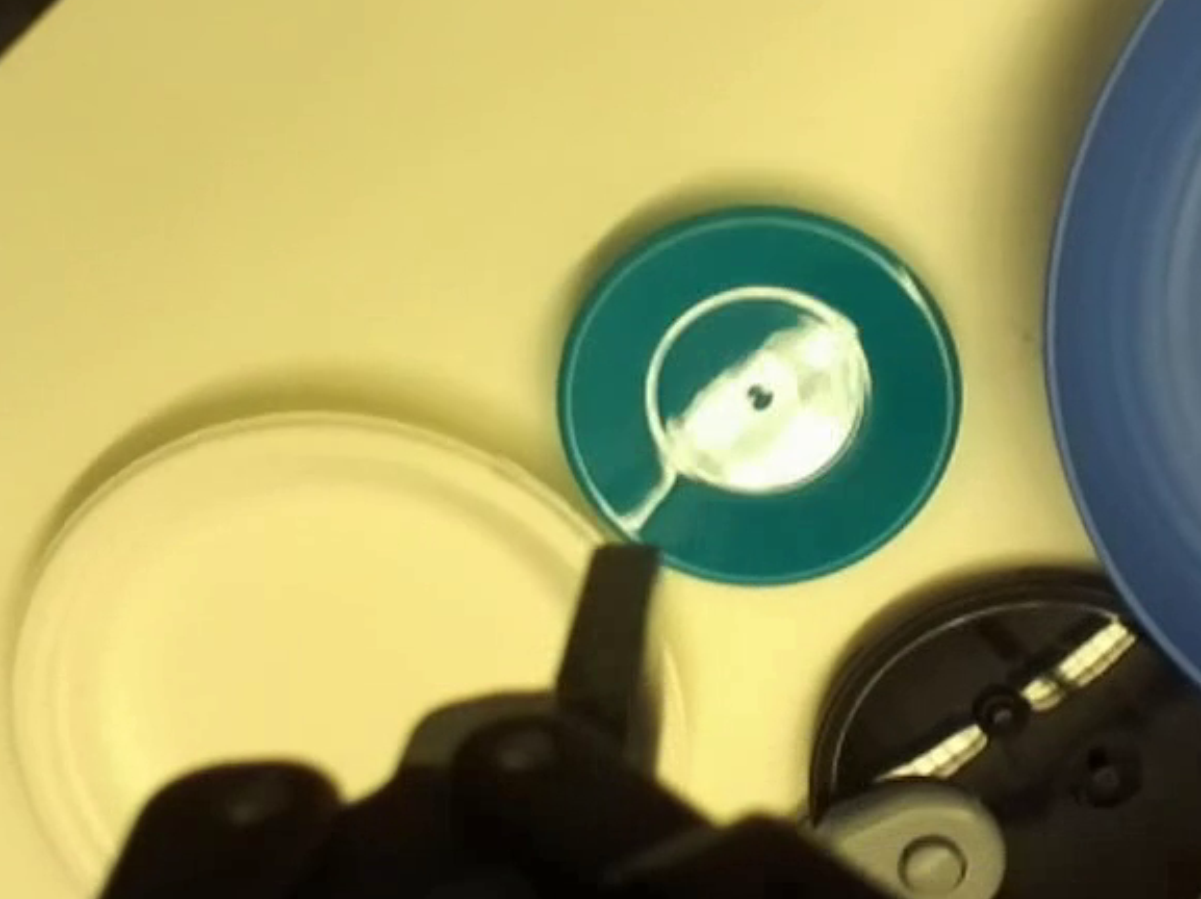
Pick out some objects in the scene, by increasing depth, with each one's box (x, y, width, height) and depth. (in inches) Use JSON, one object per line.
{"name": "teal lid", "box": [558, 206, 402, 379], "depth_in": 15.0}
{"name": "white paper plate", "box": [12, 414, 590, 468], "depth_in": 15.8}

